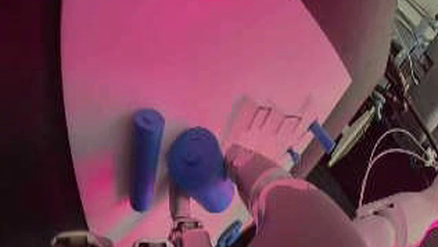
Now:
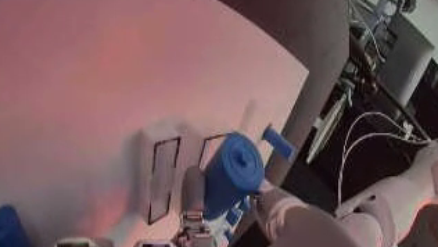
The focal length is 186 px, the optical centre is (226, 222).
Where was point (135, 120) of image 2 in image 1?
[244, 83]
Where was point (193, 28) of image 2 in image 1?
[293, 30]
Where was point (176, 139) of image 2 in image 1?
[268, 109]
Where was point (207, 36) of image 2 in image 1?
[299, 39]
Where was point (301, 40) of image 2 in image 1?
[352, 53]
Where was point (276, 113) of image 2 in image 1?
[321, 109]
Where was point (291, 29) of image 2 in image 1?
[347, 44]
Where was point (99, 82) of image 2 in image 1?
[236, 46]
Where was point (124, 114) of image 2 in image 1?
[240, 76]
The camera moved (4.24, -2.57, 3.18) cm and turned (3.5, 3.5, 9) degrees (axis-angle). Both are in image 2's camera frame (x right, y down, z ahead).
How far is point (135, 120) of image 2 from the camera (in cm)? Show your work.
In image 1: (244, 83)
Lens distortion: too large to triangulate
Depth by eye ≈ 8.6 cm
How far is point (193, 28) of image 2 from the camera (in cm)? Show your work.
In image 1: (293, 30)
Lens distortion: too large to triangulate
Depth by eye ≈ 7.8 cm
